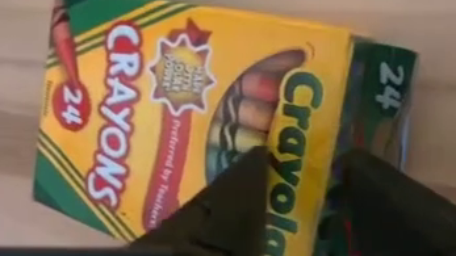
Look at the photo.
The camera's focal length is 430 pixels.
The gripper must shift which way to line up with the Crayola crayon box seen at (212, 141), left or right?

That's left.

